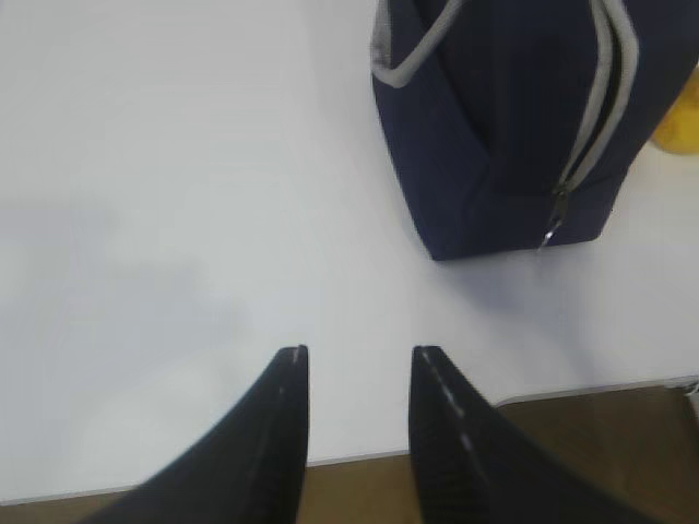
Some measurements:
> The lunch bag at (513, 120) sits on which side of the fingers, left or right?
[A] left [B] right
B
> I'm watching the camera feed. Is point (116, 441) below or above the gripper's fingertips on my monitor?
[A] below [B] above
A
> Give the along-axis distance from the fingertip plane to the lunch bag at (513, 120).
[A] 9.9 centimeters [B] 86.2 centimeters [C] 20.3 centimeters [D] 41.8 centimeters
C
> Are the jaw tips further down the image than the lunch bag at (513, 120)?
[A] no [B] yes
B
